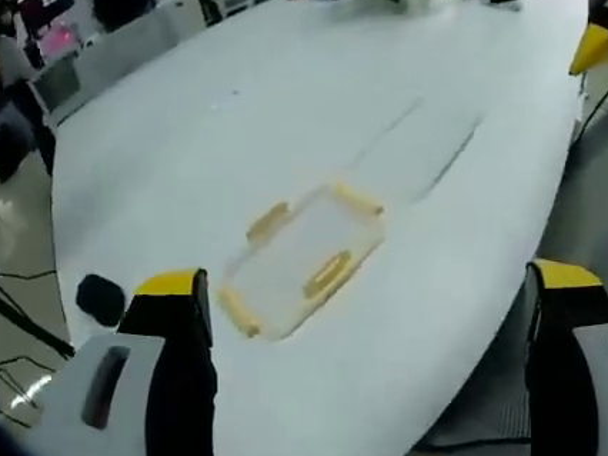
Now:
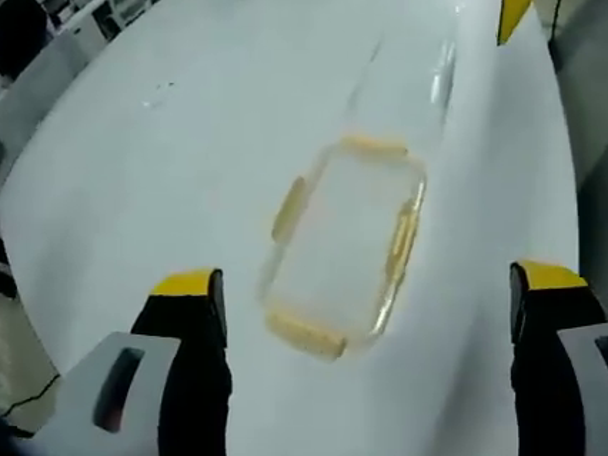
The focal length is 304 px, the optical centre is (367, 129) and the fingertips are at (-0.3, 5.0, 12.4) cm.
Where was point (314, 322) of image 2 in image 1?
[245, 306]
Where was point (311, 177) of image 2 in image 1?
[297, 206]
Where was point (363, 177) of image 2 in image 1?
[335, 220]
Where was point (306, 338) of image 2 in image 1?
[236, 314]
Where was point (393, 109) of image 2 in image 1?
[389, 172]
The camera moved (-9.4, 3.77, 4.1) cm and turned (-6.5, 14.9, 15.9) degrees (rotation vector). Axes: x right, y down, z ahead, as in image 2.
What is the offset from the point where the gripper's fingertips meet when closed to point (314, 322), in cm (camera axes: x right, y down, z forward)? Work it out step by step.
Same point in image 1: (245, 306)
Lens distortion: too large to triangulate
Estimated depth ≈ 20.0 cm
Right of the camera ≈ -4.1 cm
Down from the camera ≈ 15.0 cm
Offset = (right, down, depth) − fingertips = (-4.1, 15.0, 20.0) − (-0.3, 5.0, 12.4) = (-3.8, 10.0, 7.6) cm
Would the fingertips close on that exact spot? no
